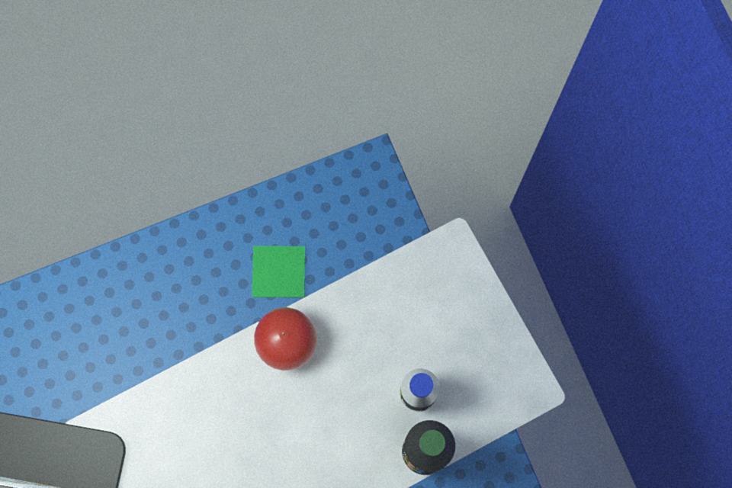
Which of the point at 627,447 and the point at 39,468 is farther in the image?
the point at 627,447

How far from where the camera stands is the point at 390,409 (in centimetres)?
159.3

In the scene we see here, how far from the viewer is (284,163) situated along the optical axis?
2592 mm

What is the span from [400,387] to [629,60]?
0.519 m

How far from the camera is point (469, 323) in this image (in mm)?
1619

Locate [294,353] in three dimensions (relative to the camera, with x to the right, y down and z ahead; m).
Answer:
(-0.093, 0.142, 1.541)

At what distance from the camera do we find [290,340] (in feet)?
5.045

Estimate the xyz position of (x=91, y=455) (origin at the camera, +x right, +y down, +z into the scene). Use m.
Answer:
(-0.363, 0.280, 1.570)

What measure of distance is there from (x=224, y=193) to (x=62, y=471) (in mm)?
1096

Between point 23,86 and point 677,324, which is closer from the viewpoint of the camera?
point 677,324

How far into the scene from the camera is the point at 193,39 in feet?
8.721

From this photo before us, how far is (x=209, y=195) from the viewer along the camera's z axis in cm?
257.6

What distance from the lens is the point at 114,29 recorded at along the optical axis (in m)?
2.664

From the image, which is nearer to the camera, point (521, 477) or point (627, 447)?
point (521, 477)

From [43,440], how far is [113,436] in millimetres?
94

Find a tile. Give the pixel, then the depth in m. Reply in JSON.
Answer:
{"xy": [278, 271], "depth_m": 1.633}

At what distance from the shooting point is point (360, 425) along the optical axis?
1.588 m

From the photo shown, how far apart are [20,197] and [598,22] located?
146.2 centimetres
